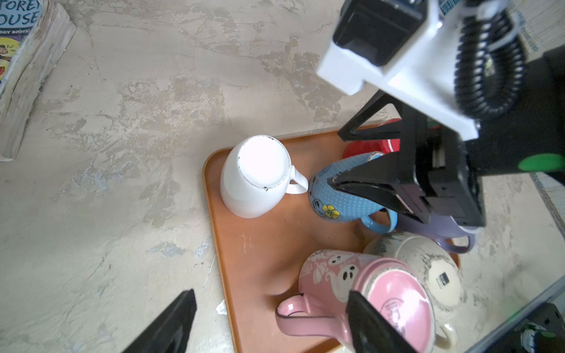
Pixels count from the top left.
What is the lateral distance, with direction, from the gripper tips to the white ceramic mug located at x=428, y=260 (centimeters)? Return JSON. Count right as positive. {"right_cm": 18.0}
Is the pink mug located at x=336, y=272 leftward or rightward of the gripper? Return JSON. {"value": "right"}
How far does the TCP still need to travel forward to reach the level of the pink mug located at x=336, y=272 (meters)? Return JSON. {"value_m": 0.074}
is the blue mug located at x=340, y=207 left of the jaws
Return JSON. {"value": false}
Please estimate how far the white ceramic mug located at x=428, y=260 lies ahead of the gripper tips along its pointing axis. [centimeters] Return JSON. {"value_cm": 9.3}
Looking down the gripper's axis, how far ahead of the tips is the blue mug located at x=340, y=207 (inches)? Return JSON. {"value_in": 5.6}
